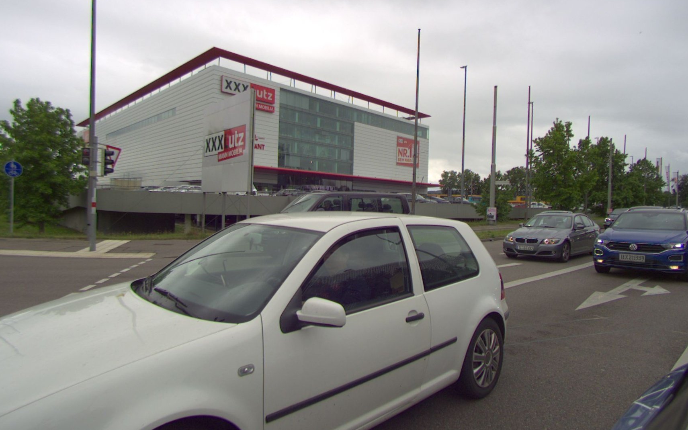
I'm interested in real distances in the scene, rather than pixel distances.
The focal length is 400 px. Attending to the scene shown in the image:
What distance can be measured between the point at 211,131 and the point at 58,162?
1234 cm

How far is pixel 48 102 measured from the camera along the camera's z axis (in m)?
23.6

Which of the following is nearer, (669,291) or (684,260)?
(669,291)

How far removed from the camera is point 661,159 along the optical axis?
8052 cm

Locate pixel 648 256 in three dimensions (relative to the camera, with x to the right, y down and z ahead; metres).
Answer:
(6.51, 0.86, 8.90)

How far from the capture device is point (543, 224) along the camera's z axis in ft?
46.4

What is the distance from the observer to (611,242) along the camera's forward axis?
31.6 feet

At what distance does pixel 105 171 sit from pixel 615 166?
5841 cm

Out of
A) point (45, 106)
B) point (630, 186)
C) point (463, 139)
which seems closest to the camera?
point (45, 106)

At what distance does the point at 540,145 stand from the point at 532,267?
3812 cm

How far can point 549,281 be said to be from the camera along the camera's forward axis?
8.52 m

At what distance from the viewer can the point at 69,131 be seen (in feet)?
81.6

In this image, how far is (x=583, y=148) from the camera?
4184 centimetres

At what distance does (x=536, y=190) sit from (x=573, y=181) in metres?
3.74

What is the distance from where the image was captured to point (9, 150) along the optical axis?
22.9 meters

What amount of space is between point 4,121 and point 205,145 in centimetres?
1496

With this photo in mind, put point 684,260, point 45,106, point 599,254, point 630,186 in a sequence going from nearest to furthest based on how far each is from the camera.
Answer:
point 684,260, point 599,254, point 45,106, point 630,186

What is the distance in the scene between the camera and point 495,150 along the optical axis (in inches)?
1146

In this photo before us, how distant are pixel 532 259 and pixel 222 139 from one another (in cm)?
1375

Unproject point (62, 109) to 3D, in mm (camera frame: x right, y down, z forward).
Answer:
(-18539, -6701, 25213)

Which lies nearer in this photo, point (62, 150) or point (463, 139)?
point (62, 150)

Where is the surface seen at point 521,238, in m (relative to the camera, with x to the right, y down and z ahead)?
(5.31, 0.67, 12.29)

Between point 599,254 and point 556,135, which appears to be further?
point 556,135
